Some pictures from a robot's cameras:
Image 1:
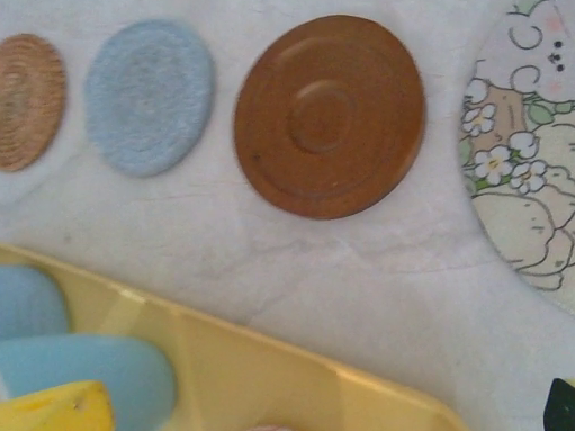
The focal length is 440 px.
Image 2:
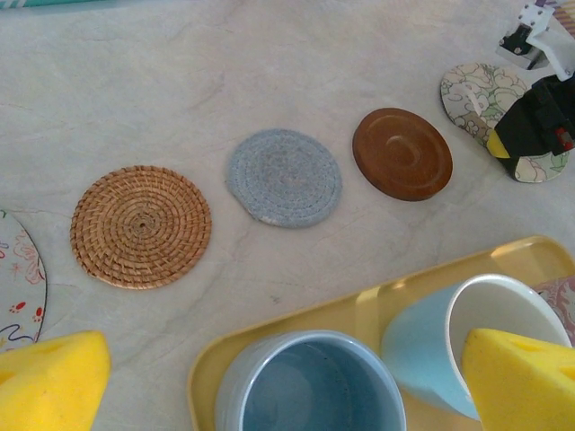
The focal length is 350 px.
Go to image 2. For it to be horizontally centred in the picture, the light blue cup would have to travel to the left.
